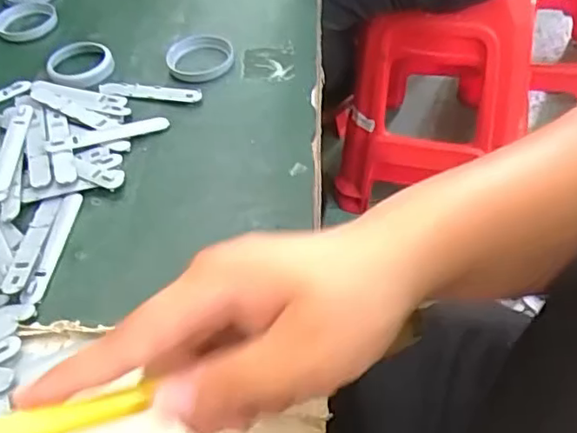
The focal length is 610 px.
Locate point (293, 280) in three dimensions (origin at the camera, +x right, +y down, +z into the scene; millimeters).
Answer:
(2, 26, 243)

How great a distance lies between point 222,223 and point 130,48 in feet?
0.819

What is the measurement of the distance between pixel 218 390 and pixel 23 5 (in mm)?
546

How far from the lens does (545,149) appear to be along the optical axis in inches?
13.57

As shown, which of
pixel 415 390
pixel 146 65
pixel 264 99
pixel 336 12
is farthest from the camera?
pixel 336 12

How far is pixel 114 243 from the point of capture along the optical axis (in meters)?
0.416

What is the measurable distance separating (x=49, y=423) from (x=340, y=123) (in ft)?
4.352

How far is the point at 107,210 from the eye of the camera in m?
0.436

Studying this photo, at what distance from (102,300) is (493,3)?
866mm

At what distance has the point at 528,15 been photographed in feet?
3.524

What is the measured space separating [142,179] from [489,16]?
2.611 feet

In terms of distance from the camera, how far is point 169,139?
482 mm

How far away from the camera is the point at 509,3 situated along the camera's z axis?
3.325ft

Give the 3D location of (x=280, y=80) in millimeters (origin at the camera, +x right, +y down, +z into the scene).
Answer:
(-7, -116, 520)

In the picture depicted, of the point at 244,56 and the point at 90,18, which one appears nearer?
the point at 244,56

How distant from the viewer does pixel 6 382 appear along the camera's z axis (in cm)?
33.6

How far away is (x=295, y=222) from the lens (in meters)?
0.431

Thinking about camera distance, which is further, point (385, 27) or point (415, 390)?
point (385, 27)

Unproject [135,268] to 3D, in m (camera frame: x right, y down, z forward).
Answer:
(-0.101, 0.034, 0.400)

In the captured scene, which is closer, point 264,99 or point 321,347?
point 321,347

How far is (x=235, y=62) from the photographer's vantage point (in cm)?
53.7

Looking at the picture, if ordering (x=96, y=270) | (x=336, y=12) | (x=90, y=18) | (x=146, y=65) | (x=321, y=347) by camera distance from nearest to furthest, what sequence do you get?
(x=321, y=347) < (x=96, y=270) < (x=146, y=65) < (x=90, y=18) < (x=336, y=12)

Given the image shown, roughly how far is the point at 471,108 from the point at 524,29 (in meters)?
0.493
